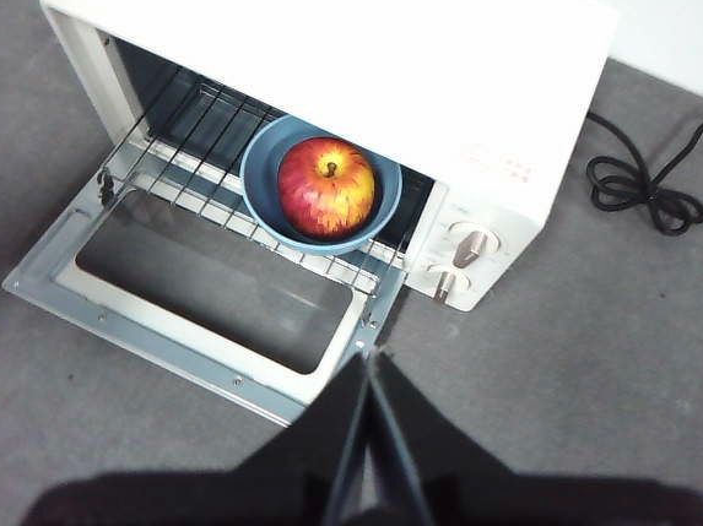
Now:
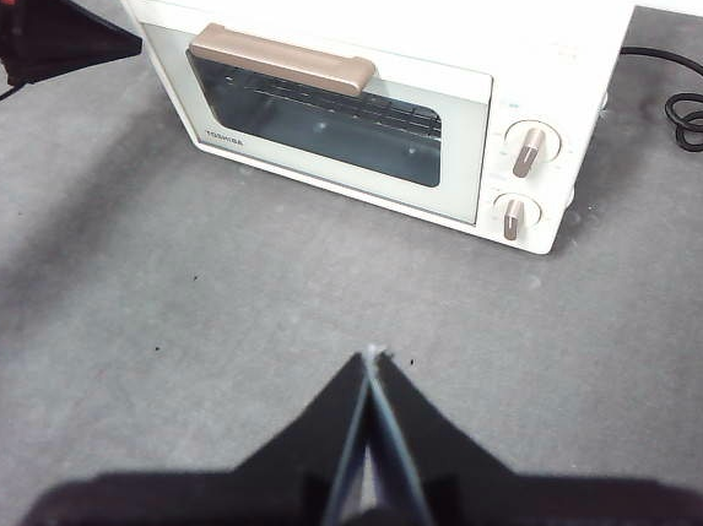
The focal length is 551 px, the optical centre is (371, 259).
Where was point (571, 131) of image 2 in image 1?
[511, 241]
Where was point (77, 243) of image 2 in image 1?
out of view
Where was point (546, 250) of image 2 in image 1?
[468, 309]
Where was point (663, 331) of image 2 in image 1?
[557, 387]
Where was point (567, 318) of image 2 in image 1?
[478, 369]
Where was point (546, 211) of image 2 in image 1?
[475, 285]
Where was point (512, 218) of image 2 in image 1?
[444, 291]
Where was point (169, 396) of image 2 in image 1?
[85, 431]
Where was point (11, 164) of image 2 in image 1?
out of view
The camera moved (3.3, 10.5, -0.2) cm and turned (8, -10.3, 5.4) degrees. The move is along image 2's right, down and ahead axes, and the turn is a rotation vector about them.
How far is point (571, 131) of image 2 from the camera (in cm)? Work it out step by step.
In image 1: (511, 241)
Lens distortion: small
With the camera's turn undone = (511, 241) rotated by (-8, 10.3, -5.4) degrees = (625, 301)
Disparity in y = 301 − 131 = 170 px
Pixels from centre = 301 − 259 = 42 px
Depth = (focal length × move down − pixels from centre × move ahead) ÷ disparity = (551 × 10.5 − 42 × (-0.2)) ÷ 170 = (5785.5 − (-8.4)) ÷ 170 = 5793.9 ÷ 170 = 34.1 cm
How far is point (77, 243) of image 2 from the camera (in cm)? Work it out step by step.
In image 1: out of view, so can't triangulate
Depth by eye ≈ 54.2 cm
